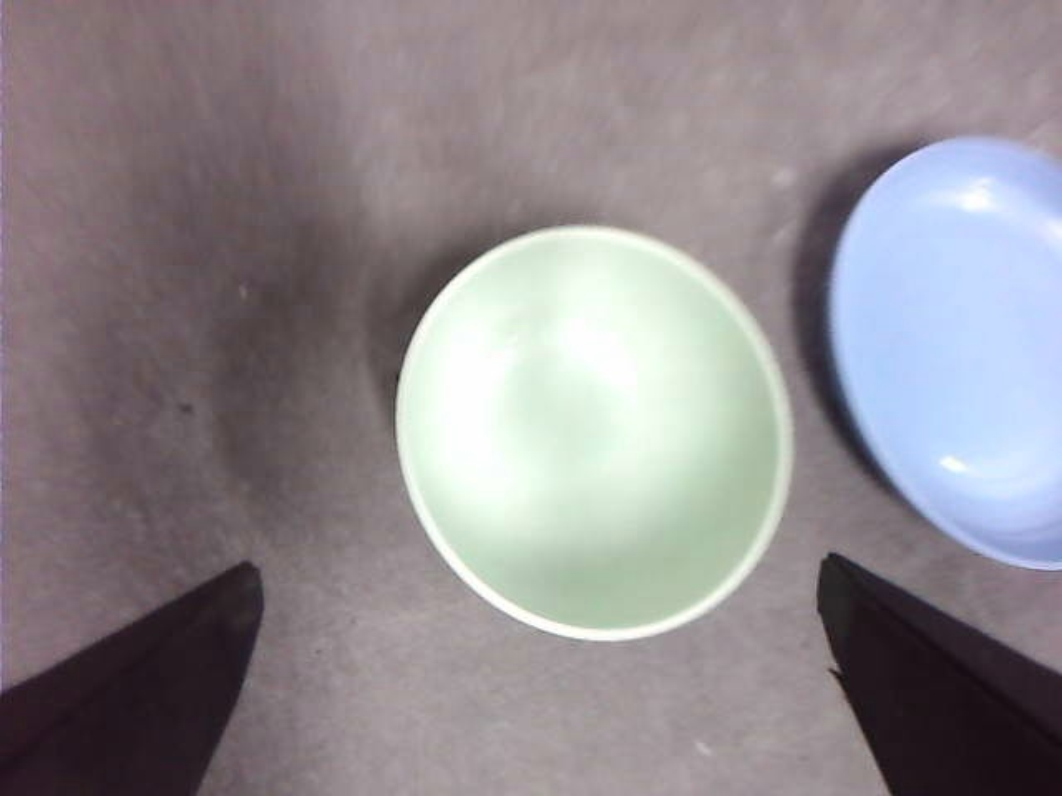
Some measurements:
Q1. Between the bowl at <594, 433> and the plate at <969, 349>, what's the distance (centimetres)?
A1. Approx. 19.0 cm

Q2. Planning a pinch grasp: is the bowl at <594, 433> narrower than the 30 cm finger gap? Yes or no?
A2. Yes

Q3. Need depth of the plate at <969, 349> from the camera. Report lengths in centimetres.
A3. Approx. 35.4 cm

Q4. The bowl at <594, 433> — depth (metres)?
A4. Approx. 0.301 m

